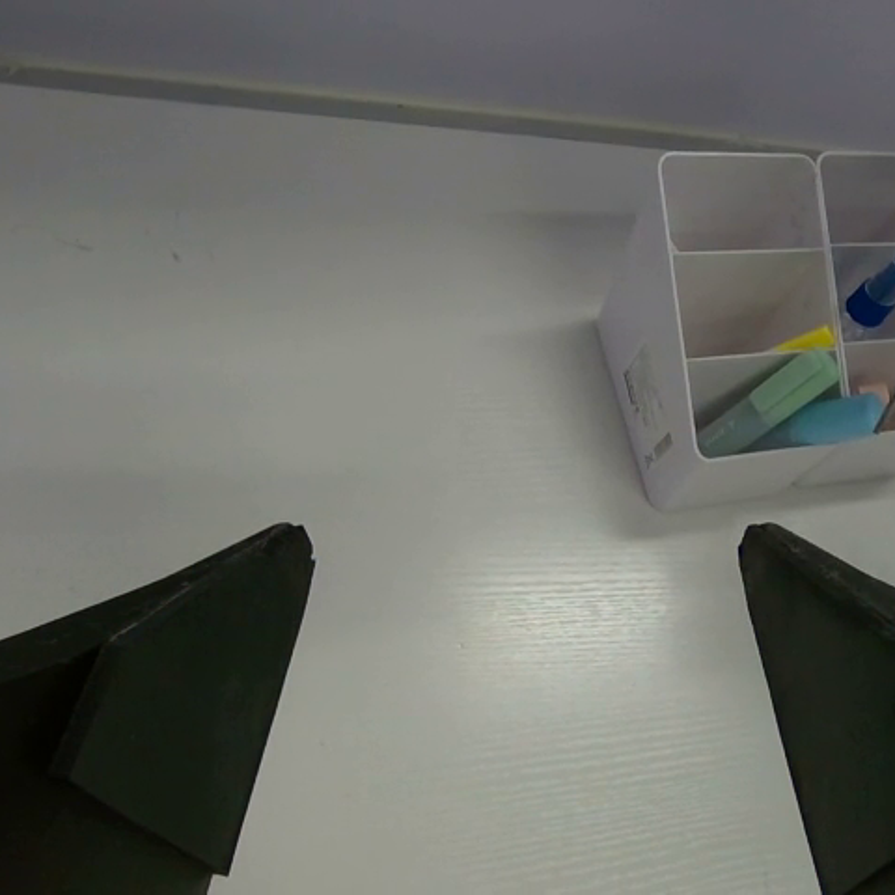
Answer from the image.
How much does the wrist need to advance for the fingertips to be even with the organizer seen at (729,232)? 29.2 cm.
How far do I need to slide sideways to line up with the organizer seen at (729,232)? Right: 11.2 cm.
